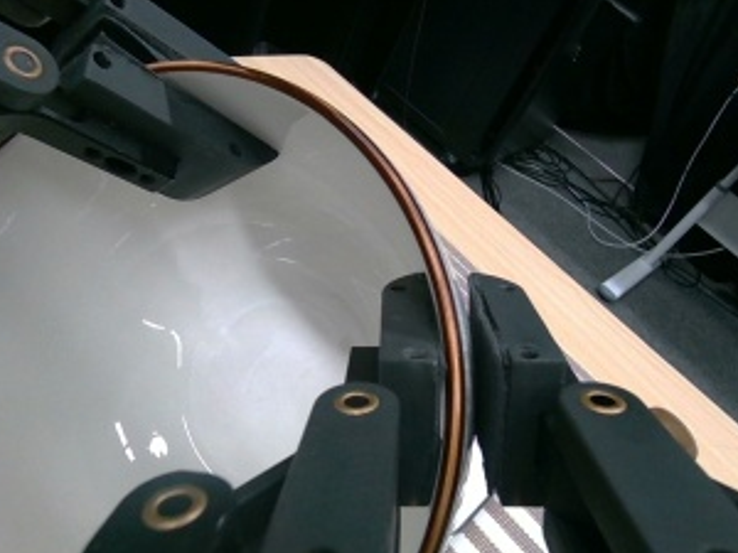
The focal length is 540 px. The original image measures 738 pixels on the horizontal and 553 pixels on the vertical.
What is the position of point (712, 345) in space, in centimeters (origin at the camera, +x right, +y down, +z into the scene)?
(117.8, 23.6, 175.1)

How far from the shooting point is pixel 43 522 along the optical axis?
4.87 inches

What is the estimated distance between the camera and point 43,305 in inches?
4.87

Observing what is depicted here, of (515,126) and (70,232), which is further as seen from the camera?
(515,126)

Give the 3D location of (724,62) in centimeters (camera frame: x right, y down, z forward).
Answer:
(116.3, -70.1, 167.1)

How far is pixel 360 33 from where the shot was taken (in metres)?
1.614

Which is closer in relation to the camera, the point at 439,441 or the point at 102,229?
the point at 439,441

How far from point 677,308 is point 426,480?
207.8cm

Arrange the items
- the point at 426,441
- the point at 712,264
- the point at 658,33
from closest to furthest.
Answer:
the point at 426,441, the point at 658,33, the point at 712,264

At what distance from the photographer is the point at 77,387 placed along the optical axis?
135mm

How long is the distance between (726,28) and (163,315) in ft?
6.846

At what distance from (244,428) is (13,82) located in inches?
3.46

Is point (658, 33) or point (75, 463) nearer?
point (75, 463)

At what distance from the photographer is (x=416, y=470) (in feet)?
0.225

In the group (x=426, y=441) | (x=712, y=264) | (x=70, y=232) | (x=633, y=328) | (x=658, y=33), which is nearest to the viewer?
(x=426, y=441)

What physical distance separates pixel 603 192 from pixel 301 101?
7.743 feet

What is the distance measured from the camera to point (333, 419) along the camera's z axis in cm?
6.2

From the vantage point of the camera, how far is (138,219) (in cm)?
12.7

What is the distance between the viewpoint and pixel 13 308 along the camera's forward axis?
0.391 feet

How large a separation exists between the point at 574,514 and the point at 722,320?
2.247 metres

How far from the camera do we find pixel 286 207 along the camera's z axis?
0.383ft

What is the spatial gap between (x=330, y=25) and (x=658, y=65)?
118.6 centimetres

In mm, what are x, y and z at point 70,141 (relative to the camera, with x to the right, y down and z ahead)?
(-52, -24, 97)
